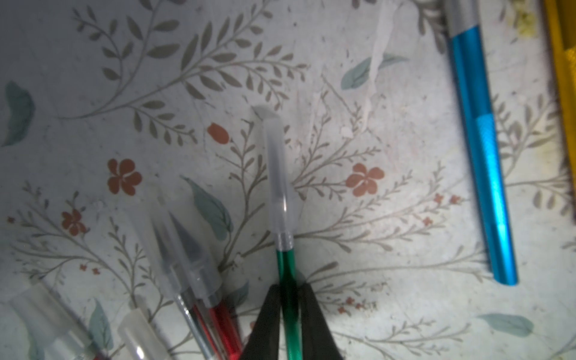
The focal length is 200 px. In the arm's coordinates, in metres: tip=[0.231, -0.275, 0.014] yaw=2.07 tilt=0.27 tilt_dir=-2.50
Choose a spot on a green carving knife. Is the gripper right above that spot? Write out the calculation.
Green carving knife: pixel (285, 265)
Where the gripper would land: (287, 294)
Offset right in the picture ≈ -0.001 m
Offset up in the picture ≈ 0.019 m
Picture right, in the arm's axes = (cos(yaw), sin(yaw)) = (cos(2.07), sin(2.07)) = (-0.479, 0.878)
Picture up, in the arm's axes = (-sin(yaw), cos(yaw)) = (-0.878, -0.479)
Move = offset right × picture right + offset up × picture up = -0.001 × (-0.479, 0.878) + 0.019 × (-0.878, -0.479) = (-0.016, -0.010) m
New position = tip + move = (0.231, -0.275) + (-0.016, -0.010) = (0.215, -0.285) m
Length of the move = √((-0.016)² + (-0.010)²) = 0.019 m
Lined up (within 0.02 m)? 0.019 < 0.02, so yes
